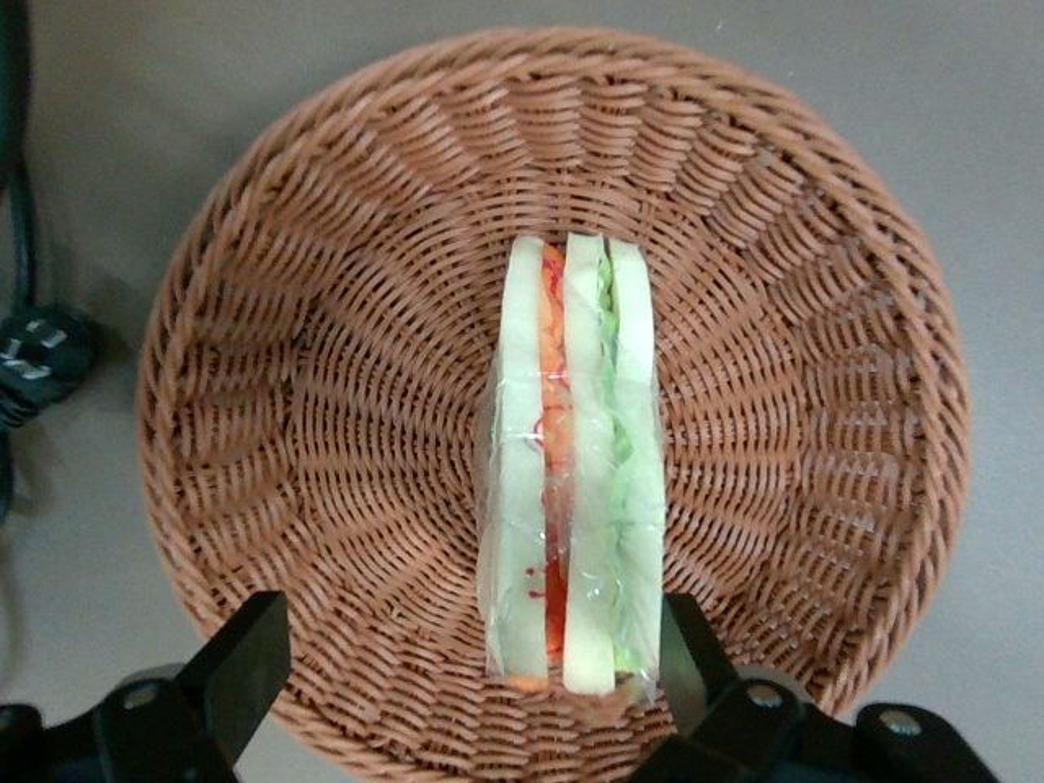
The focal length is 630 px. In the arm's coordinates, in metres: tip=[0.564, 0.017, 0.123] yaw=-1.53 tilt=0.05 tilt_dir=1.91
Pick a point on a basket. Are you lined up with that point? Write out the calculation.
Basket: at (320, 341)
Where the gripper would land: (480, 597)
Error right in the picture ≈ -0.077 m
Error up in the picture ≈ 0.058 m
Picture right, in the arm's axes = (cos(yaw), sin(yaw)) = (cos(-1.53), sin(-1.53)) = (0.041, -0.999)
Picture up, in the arm's axes = (-sin(yaw), cos(yaw)) = (0.999, 0.041)
Move = error right · picture right + error up · picture up = -0.077 · (0.041, -0.999) + 0.058 · (0.999, 0.041) = (0.055, 0.079) m
Target = tip + move = (0.564, 0.017) + (0.055, 0.079) = (0.619, 0.096) m
Distance to move = √(0.055² + 0.079²) = 0.096 m
Lined up (within 0.02 m)? 0.096 ≥ 0.02, so no
